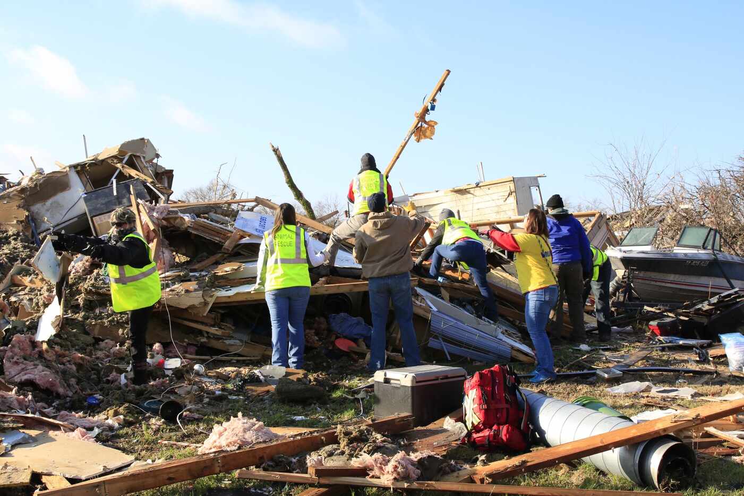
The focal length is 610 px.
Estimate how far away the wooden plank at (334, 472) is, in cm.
348.2
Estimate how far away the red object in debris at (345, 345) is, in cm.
781.6
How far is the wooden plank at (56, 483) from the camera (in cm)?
342.4
